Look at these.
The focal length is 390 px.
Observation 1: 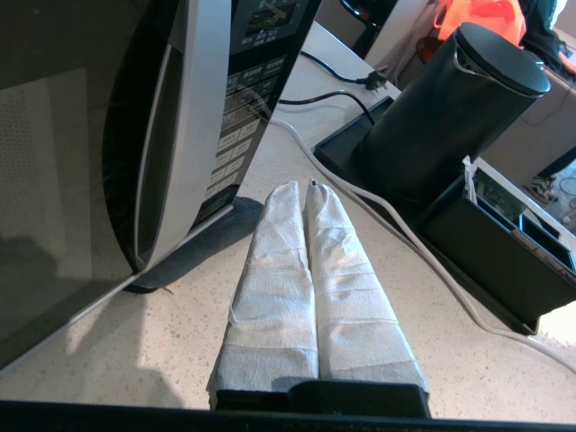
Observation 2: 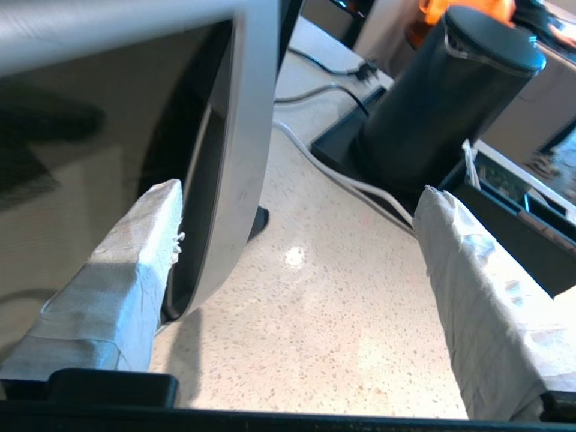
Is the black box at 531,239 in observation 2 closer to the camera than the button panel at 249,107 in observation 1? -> nope
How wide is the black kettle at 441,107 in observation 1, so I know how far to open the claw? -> 11 cm
